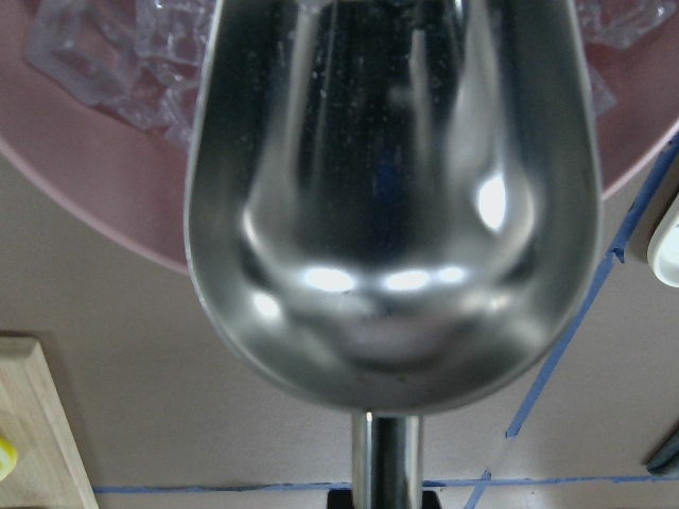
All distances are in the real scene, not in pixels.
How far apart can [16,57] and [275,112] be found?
92mm

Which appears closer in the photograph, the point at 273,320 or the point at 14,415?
the point at 273,320

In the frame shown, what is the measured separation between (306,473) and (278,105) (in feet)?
1.272

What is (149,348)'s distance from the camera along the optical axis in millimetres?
309

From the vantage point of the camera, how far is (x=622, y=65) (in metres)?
0.149

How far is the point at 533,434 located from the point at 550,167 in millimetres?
366

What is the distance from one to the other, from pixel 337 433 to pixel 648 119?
1.027ft

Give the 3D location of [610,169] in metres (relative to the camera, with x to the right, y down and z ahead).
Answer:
(0.083, -0.026, 0.150)

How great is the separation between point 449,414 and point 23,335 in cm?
29.8

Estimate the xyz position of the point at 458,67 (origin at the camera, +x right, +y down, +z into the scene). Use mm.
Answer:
(22, -35, 91)

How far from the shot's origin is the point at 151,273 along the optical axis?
0.898 ft

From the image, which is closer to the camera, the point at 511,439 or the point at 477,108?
the point at 477,108

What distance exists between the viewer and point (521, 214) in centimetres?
10.1

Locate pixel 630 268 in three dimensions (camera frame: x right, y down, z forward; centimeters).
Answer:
(18.0, 1.0, 30.5)

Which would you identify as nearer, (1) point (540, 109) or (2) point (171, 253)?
(1) point (540, 109)

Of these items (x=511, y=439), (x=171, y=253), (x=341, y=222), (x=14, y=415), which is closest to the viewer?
(x=341, y=222)

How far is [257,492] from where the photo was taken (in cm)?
42.5

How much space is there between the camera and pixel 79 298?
28.0 cm

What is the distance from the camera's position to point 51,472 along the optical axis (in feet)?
1.160

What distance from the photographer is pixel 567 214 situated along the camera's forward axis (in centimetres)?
10.9

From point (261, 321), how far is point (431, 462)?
0.376 meters

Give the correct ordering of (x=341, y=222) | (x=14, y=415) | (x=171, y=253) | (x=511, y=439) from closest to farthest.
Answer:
(x=341, y=222) → (x=171, y=253) → (x=14, y=415) → (x=511, y=439)

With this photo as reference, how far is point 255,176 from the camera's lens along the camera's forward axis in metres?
0.096
